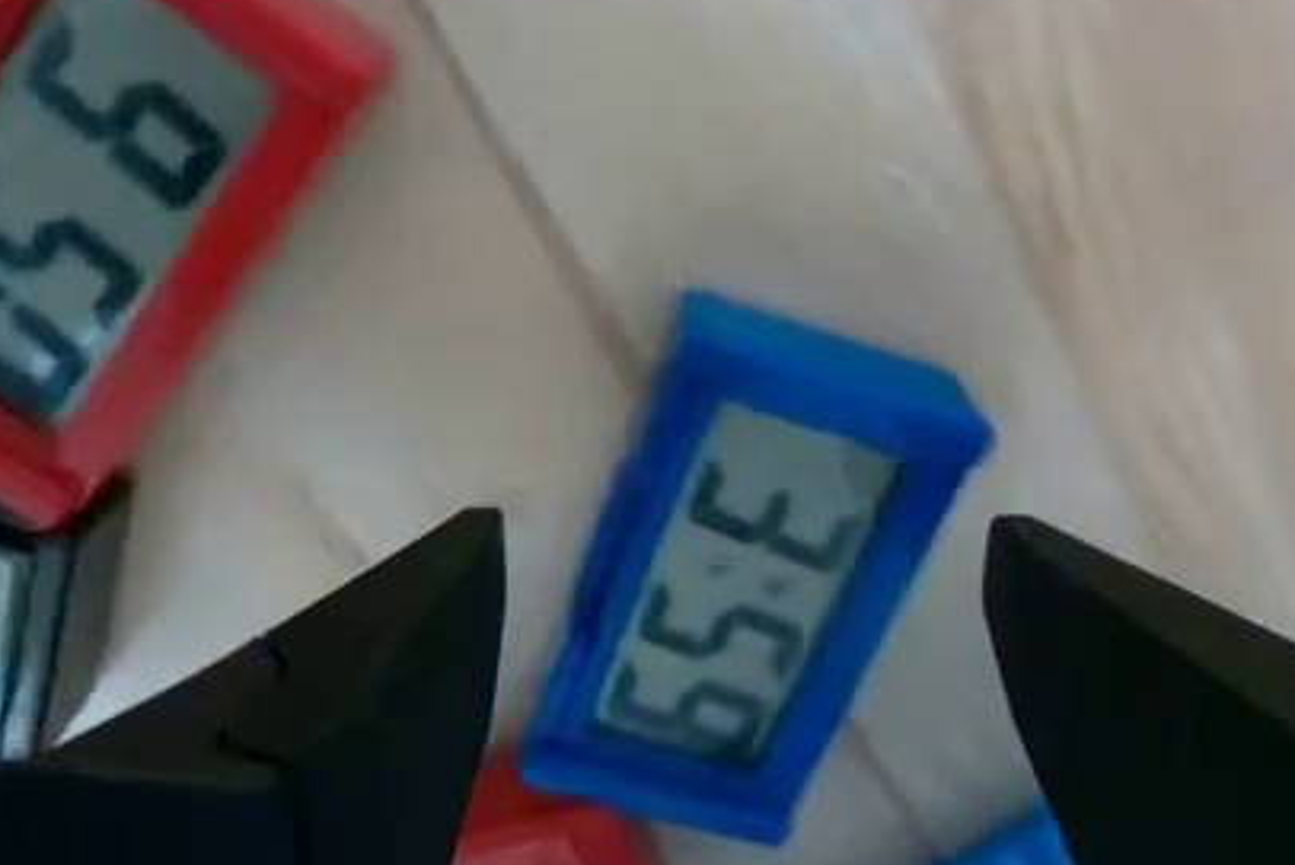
Query: To guide a person at the camera from the red clock near [23, 272] to the blue clock near [818, 438], do I say go left or right?
Result: right
Query: Suppose a calibration error shifted a marker from the blue clock near [818, 438] to the red clock near [23, 272]. In which direction is the shift, right or left?
Result: left
